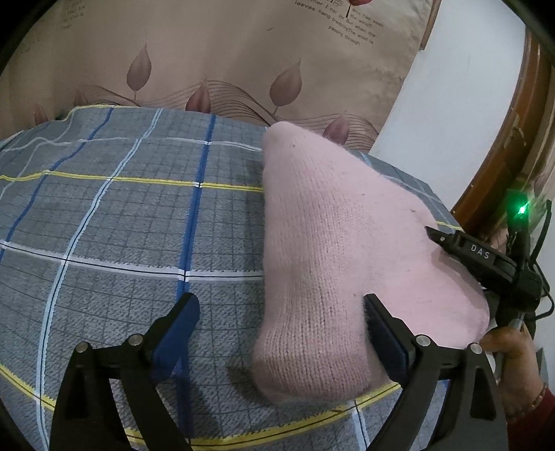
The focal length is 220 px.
Which one's further back, pixel 177,395 or pixel 189,136?
Pixel 189,136
Please compute the straight-line distance between pixel 246,105 and pixel 415,160. Report lengths in millimeters.
About 456 mm
Work out how far pixel 342,263 is from the camera's viewpoint. Report lengths in millimeters.
About 96 mm
Tell me the distance from the camera to pixel 207,291. Report lengths in millimeters.
About 133 mm
what's the real distance pixel 177,395 to pixel 342,263
Report lengths in millimeters.
About 113 mm
